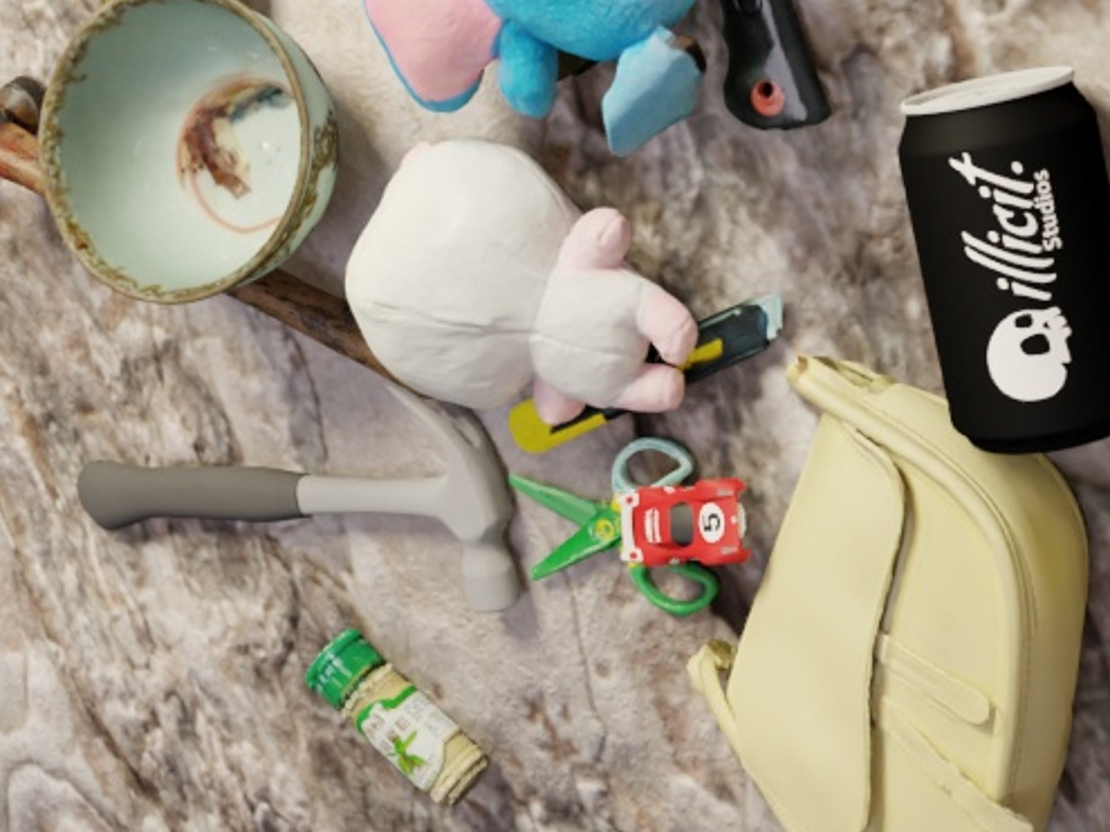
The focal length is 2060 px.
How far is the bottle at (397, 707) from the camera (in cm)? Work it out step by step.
Endpoints: (323, 648), (470, 787)
Real size ≈ 11.2 cm
Apparent size = √((470 − 323)² + (787 − 648)²) = 202 px
Depth = focal length × real size ÷ apparent size = 2060 × 11.2 ÷ 202 = 114.2 cm
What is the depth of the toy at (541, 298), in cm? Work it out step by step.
Endpoints: (351, 311), (690, 311)
Real size ≈ 16.1 cm
Apparent size = 690 − 351 = 339 px
Depth = focal length × real size ÷ apparent size = 2060 × 16.1 ÷ 339 = 97.8 cm
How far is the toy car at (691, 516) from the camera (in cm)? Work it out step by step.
Endpoints: (620, 521), (743, 521)
Real size ≈ 5.8 cm
Apparent size = 743 − 620 = 123 px
Depth = focal length × real size ÷ apparent size = 2060 × 5.8 ÷ 123 = 97.1 cm
